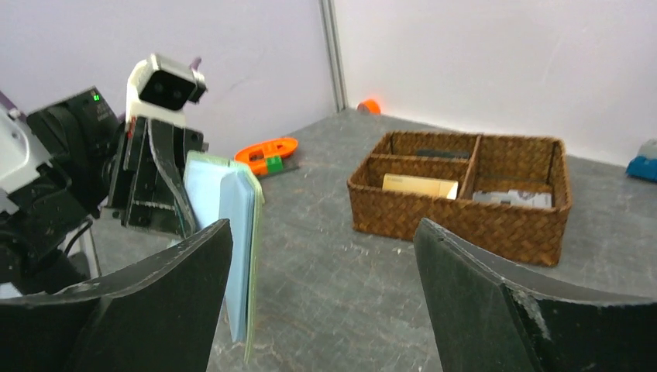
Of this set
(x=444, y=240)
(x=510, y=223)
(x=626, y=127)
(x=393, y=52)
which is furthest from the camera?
(x=393, y=52)

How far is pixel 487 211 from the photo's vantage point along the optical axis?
374mm

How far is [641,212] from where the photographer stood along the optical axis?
0.426 metres

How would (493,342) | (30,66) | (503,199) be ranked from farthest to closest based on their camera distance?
(30,66) > (503,199) > (493,342)

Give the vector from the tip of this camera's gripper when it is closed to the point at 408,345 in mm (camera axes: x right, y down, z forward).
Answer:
(82, 139, 178)

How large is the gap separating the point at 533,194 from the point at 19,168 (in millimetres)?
628

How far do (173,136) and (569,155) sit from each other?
0.644 metres

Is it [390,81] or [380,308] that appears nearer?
[380,308]

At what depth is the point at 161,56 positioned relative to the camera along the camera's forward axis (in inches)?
12.06

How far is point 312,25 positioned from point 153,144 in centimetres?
74.8

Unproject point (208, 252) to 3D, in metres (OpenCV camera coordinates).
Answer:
(-0.041, 0.022, 0.115)

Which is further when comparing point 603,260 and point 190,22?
point 190,22

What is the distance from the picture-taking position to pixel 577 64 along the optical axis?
53.2 cm

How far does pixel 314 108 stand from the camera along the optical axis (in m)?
0.999

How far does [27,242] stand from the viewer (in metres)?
0.385

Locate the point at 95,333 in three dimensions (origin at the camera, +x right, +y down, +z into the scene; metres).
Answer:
(-0.042, 0.027, 0.060)

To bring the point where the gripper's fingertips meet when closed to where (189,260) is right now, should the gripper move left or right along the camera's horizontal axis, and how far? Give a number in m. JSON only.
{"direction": "left", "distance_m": 0.040}

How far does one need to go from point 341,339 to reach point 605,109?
0.545 meters

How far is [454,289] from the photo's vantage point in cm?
10.2

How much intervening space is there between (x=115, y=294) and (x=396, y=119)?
32.25 inches

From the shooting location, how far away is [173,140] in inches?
12.07

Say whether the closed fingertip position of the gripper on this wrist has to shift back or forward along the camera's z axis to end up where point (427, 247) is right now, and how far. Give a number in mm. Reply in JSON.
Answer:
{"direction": "back", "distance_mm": 20}

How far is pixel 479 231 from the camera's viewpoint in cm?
39.1

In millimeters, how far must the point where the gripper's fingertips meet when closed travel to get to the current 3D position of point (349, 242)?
331

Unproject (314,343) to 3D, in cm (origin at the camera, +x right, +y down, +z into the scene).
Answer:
(-1.2, 16.2, 34.6)

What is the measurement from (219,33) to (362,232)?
589 millimetres

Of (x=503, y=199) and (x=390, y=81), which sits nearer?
(x=503, y=199)
